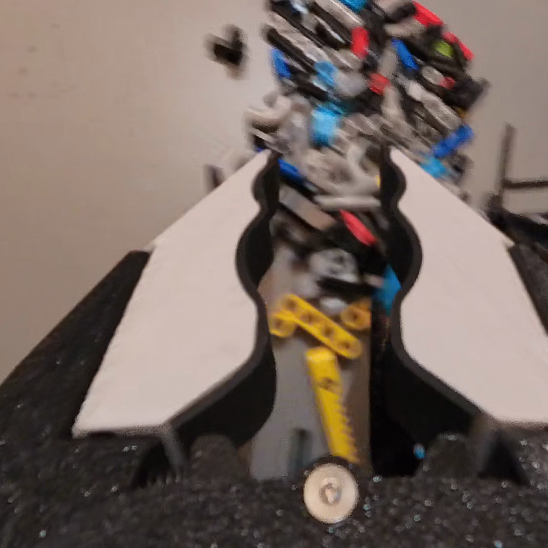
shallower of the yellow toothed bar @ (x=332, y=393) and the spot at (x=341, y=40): The yellow toothed bar @ (x=332, y=393)
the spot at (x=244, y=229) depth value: 0.100m
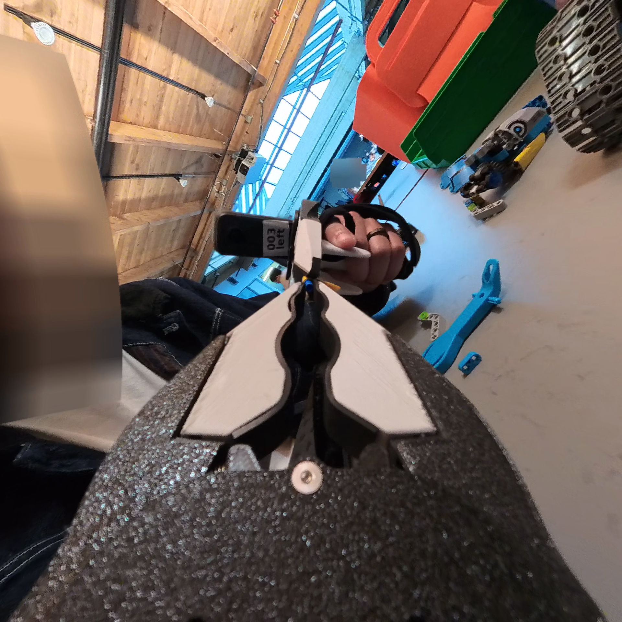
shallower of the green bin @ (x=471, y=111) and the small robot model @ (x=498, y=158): The small robot model
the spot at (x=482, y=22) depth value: 0.567m
